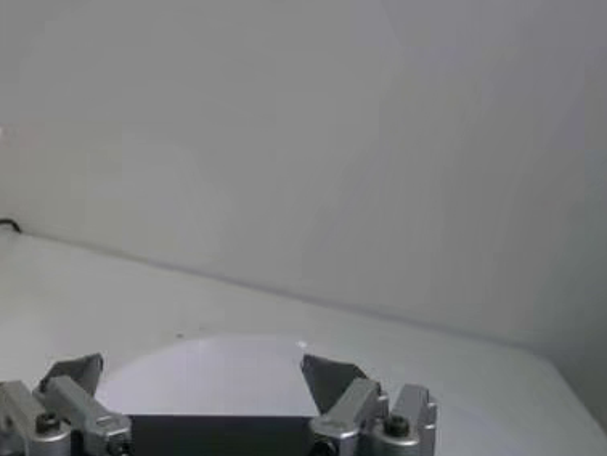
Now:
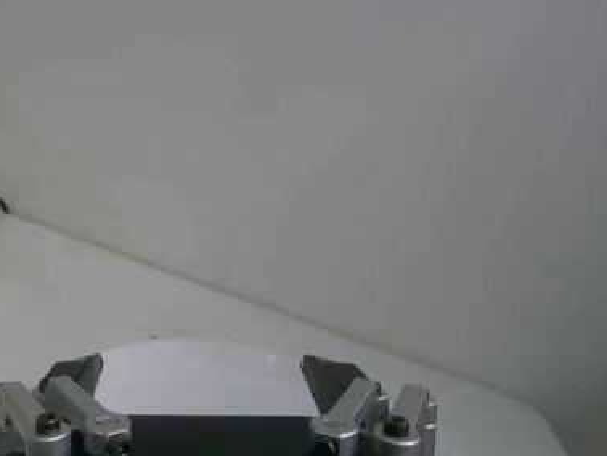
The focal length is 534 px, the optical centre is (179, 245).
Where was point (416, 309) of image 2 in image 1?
[424, 278]
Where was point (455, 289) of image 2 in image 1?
[458, 256]
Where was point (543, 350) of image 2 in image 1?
[548, 303]
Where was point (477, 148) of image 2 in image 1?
[465, 120]
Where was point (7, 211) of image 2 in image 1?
[20, 231]
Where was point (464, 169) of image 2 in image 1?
[455, 141]
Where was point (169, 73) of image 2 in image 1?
[161, 81]
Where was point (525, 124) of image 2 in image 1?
[508, 93]
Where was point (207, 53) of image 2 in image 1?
[196, 59]
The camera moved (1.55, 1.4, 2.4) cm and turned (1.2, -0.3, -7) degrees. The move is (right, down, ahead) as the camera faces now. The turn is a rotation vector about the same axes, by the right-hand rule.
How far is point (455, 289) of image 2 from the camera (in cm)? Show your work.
Same point in image 1: (458, 256)
Lens distortion: small
Without the rotation = (458, 256) rotated by (-1.2, 0.3, 7) degrees = (458, 301)
Shift in y = 301 − 289 = 12 px
Pixels from centre = 301 − 245 = 56 px
Depth = (focal length × move down − pixels from centre × move ahead) ÷ shift = (534 × 1.4 − 56 × 2.4) ÷ 12 = (747.6 − 134.4) ÷ 12 = 613.2 ÷ 12 = 51.1 cm
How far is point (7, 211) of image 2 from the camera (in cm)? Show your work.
Same point in image 1: (20, 231)
Lens distortion: small
Without the rotation = (20, 231) rotated by (-1.2, 0.3, 7) degrees = (25, 223)
Shift in x = 25 − 7 = 18 px
Pixels from centre = 25 − 179 = -154 px
Depth = (focal length × move right − pixels from centre × move ahead) ÷ shift = (534 × 1.55 − (-154) × 2.4) ÷ 18 = (827.7 − (-369.6)) ÷ 18 = 1197.3 ÷ 18 = 66.5 cm
